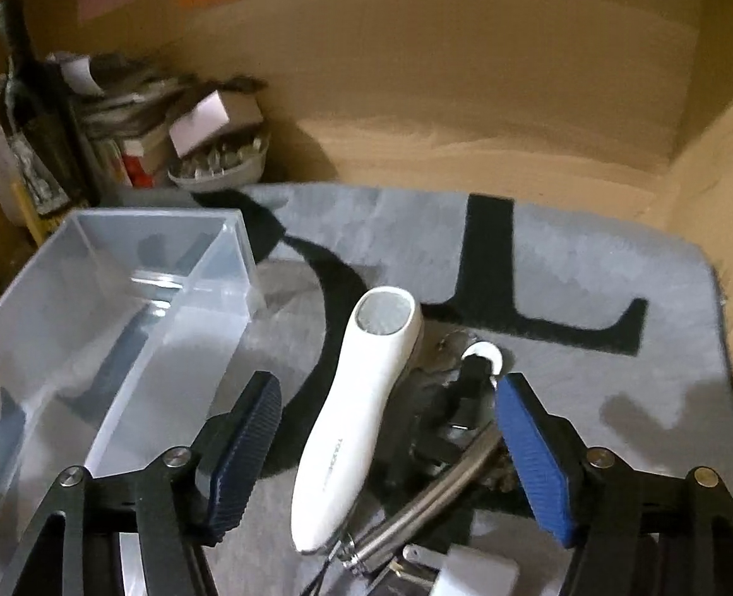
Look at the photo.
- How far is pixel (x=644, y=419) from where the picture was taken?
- It's roughly 7.2 inches from the lens.
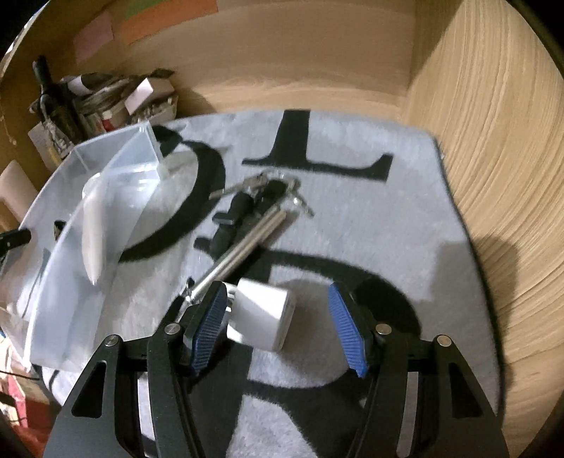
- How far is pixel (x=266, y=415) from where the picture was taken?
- It's roughly 3.9 inches from the lens.
